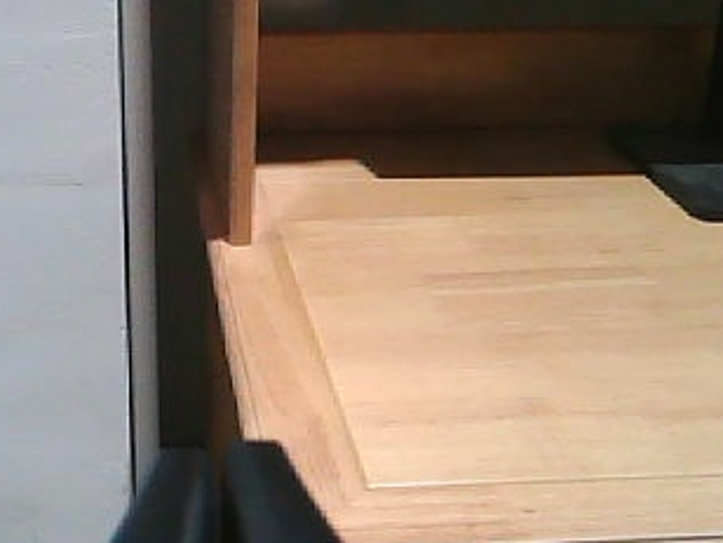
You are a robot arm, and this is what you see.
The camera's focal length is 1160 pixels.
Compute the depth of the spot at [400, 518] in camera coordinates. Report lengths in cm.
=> About 48.9 cm.
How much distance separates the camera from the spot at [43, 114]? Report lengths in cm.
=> Its depth is about 66.7 cm.
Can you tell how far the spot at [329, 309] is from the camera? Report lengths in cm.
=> About 65.8 cm.
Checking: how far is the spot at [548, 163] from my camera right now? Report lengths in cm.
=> Somewhere near 89.7 cm.
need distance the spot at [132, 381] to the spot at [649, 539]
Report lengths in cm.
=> It comes to 37.4 cm.
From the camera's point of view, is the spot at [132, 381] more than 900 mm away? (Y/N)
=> N
